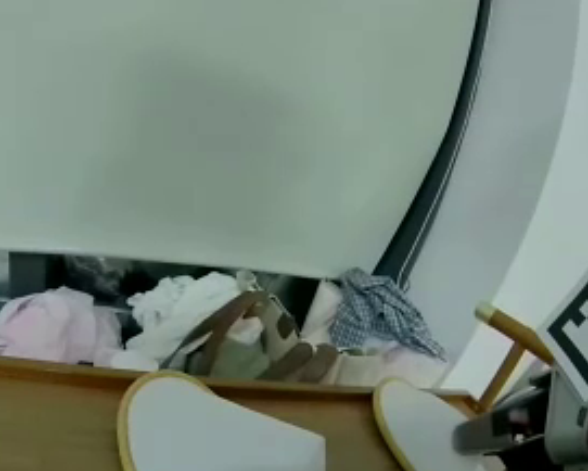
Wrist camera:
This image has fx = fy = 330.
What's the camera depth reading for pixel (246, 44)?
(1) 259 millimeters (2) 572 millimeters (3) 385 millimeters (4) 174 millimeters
2
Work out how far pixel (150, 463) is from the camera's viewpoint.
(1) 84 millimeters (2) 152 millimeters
2
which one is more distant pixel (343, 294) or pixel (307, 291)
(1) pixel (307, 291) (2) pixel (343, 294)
1
